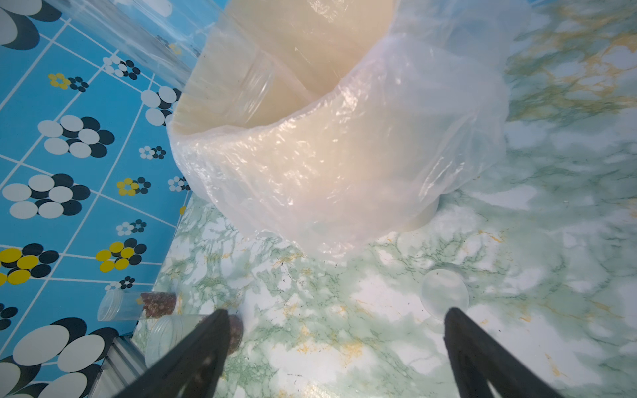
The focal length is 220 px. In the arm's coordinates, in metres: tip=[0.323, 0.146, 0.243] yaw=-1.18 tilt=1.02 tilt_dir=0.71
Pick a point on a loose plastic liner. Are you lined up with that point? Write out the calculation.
Loose plastic liner: at (430, 113)
Going straight down, the gripper lands at: (416, 321)
Offset right in the image ≈ 0.054 m
Offset up in the image ≈ 0.079 m
Image right, in the arm's axes = (cos(yaw), sin(yaw)) = (cos(-1.18), sin(-1.18)) = (0.381, -0.925)
Image up, in the arm's axes = (-sin(yaw), cos(yaw)) = (0.925, 0.381)
Move = offset right × image right + offset up × image up = 0.054 × (0.381, -0.925) + 0.079 × (0.925, 0.381) = (0.094, -0.020) m
New position = tip + move = (0.323, 0.146) + (0.094, -0.020) = (0.417, 0.126) m
Distance to move = √(0.094² + (-0.020)²) = 0.096 m
Lined up (within 0.02 m)? 0.096 ≥ 0.02, so no
